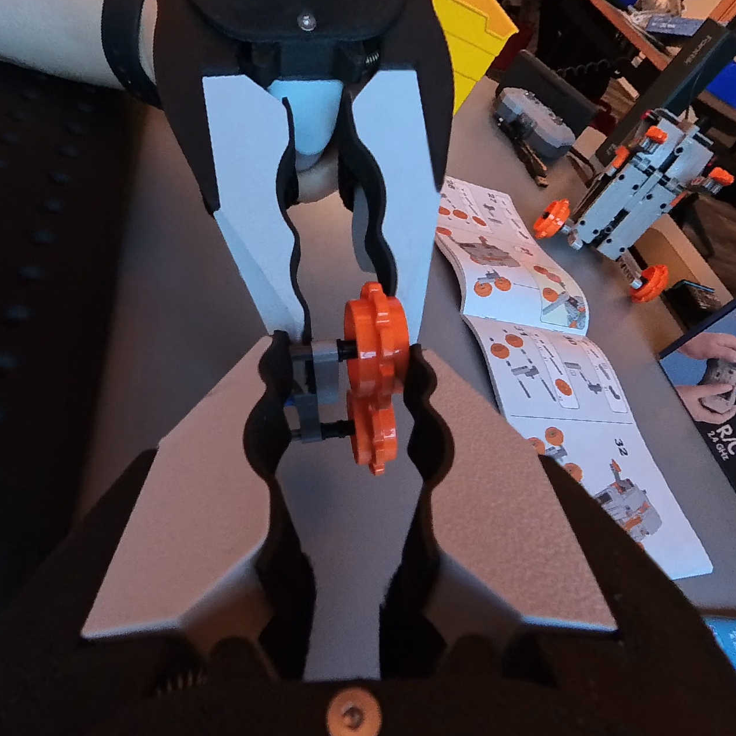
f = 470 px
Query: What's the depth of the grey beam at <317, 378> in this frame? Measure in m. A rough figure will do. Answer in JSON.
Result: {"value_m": 0.15}
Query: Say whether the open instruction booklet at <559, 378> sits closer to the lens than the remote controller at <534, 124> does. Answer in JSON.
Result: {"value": true}
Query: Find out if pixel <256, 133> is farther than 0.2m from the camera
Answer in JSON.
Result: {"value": false}
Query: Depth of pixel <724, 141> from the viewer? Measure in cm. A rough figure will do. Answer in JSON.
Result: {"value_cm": 285}
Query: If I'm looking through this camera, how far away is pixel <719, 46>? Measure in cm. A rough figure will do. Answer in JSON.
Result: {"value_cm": 58}
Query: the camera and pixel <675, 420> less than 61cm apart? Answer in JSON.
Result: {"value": true}
